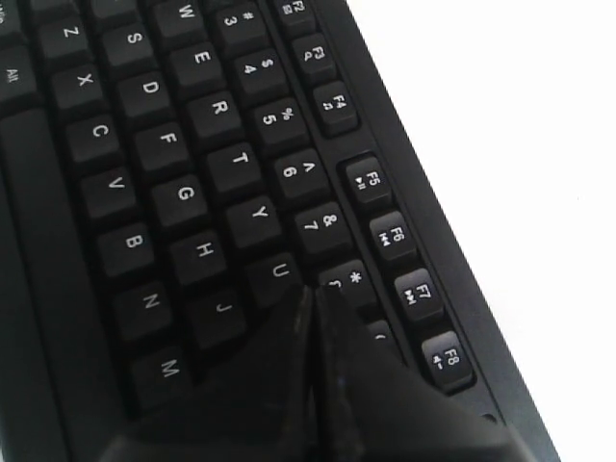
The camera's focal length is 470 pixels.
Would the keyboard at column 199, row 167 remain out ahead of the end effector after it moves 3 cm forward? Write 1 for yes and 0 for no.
1
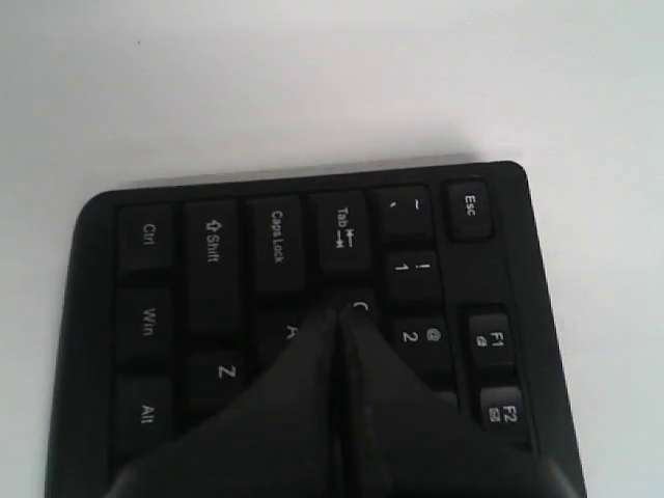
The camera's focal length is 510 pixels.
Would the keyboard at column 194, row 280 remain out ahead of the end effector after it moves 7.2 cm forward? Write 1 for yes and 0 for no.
0
